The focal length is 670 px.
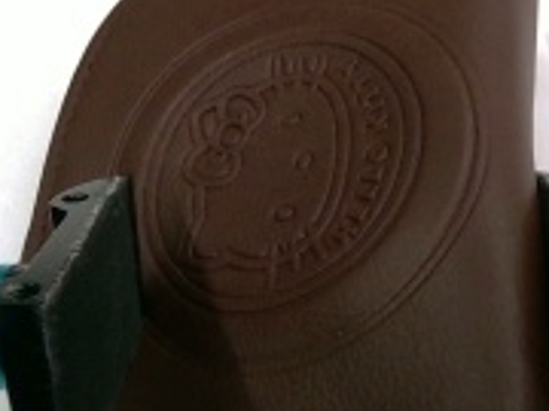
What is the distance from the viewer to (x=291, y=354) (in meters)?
0.086

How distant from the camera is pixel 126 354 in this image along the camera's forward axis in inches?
3.51

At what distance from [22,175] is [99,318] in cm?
8.0

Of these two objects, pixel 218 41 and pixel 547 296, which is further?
pixel 218 41

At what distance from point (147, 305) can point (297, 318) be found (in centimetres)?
2.4

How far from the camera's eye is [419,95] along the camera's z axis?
0.310ft

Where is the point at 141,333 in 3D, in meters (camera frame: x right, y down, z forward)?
(-0.019, 0.019, 0.096)

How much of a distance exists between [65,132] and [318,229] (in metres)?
0.058

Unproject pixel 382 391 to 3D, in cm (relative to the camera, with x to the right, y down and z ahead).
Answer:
(1.3, 2.3, 8.1)

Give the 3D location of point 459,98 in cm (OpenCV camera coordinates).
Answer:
(2.5, -1.5, 9.3)

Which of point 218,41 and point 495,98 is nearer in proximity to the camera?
point 495,98

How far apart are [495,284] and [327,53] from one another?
4.4 cm

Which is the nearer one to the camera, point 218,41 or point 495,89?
point 495,89

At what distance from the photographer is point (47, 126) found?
0.507ft

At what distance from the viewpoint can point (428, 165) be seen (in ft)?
0.294

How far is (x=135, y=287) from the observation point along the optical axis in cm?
9.6

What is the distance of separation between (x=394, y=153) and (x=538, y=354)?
32 millimetres

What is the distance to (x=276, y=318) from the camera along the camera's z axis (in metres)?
0.089

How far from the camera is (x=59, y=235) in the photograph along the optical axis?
8.1cm

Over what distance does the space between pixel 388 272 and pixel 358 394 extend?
0.053 ft

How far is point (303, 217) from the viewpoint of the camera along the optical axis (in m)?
0.094
